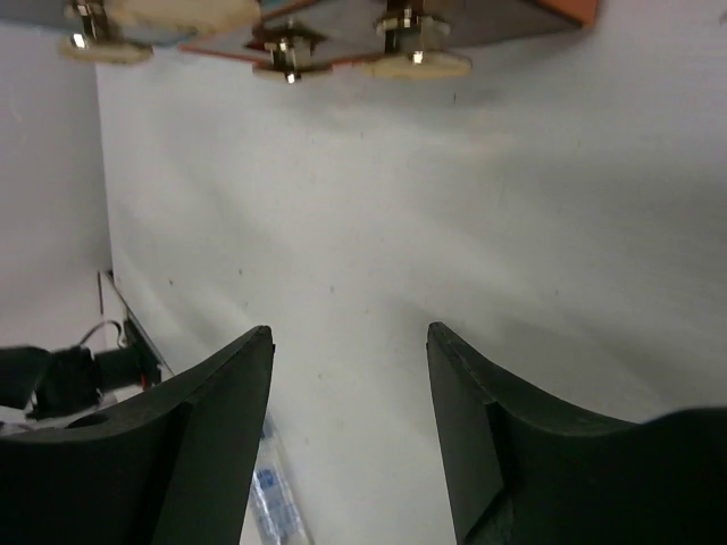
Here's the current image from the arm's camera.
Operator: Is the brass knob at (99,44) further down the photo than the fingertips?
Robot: No.
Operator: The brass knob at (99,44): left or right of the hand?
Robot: Left.
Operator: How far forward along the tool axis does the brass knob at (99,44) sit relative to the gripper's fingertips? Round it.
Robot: ~3 inches.
